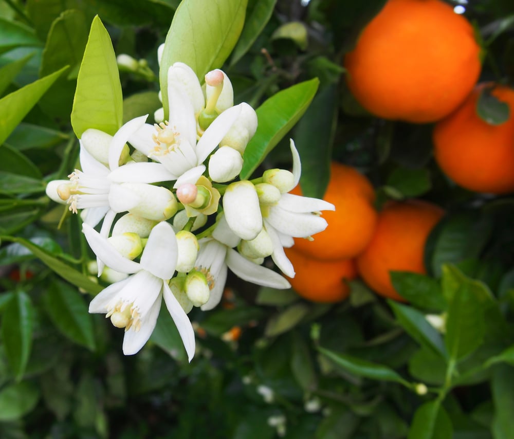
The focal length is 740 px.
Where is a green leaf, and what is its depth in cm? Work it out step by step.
Location: (98, 86)
Edge pixels: (96, 128), (97, 15)
Size in pixels = sqrt((97 - 96)^2 + (128 - 15)^2) = 113 px
True size ≈ 3.2 cm
Depth = focal length * true size / size in pixels = 740 * 3.2 / 113 = 21.0 cm
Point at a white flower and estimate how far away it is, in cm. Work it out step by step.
Location: (141, 288)
Edge pixels: (89, 225), (189, 360)
Size in pixels = sqrt((189 - 89)^2 + (360 - 225)^2) = 168 px
True size ≈ 4.8 cm
Depth = focal length * true size / size in pixels = 740 * 4.8 / 168 = 21.1 cm
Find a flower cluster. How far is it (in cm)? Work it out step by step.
Location: (182, 204)
Edge pixels: (123, 348), (232, 87)
Size in pixels = sqrt((232 - 123)^2 + (348 - 87)^2) = 283 px
True size ≈ 8.0 cm
Depth = focal length * true size / size in pixels = 740 * 8.0 / 283 = 20.9 cm
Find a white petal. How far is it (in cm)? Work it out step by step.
Location: (180, 321)
Edge pixels: (165, 282), (194, 355)
Size in pixels = sqrt((194 - 165)^2 + (355 - 282)^2) = 79 px
True size ≈ 2.2 cm
Depth = focal length * true size / size in pixels = 740 * 2.2 / 79 = 20.6 cm
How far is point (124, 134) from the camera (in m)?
0.203
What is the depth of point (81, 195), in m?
0.217
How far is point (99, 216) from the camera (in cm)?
22.6
